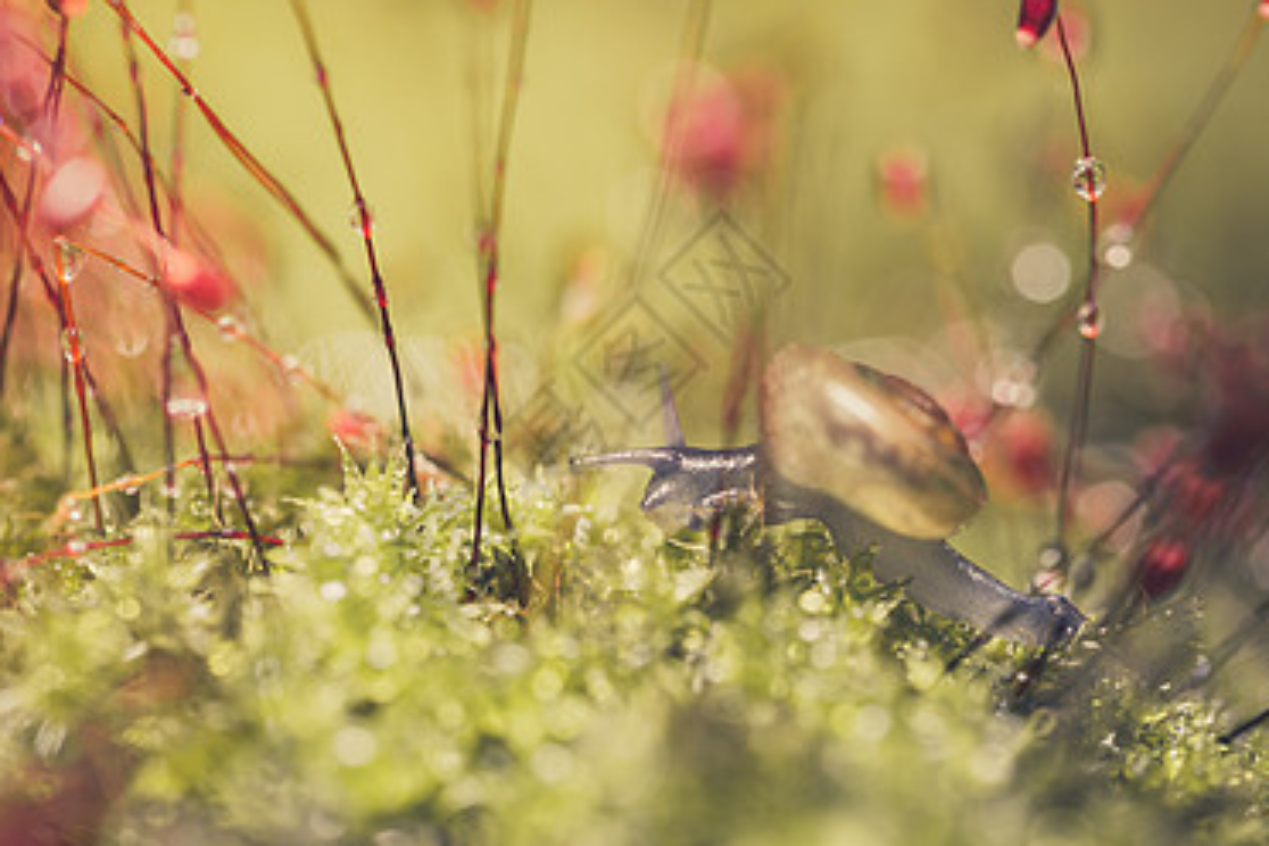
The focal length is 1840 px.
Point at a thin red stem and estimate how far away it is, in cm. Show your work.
Position in the image: (1083, 312)
Endpoints: (1062, 18), (1062, 564)
Apparent span = 564 - 18 = 546 px
Real span ~ 1.9 cm
Depth = focal length * real span / apparent span = 1840 * 1.9 / 546 = 6.4 cm
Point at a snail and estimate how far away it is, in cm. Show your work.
Position in the image: (851, 482)
Endpoints: (673, 414), (1083, 619)
Apparent span = sqrt((1083 - 673)**2 + (619 - 414)**2) = 458 px
Real span ~ 1.5 cm
Depth = focal length * real span / apparent span = 1840 * 1.5 / 458 = 6.0 cm
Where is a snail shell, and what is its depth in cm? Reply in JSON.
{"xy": [868, 445], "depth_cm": 5.8}
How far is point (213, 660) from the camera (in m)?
0.06
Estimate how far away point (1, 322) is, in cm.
8.5
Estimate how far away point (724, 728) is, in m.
0.05
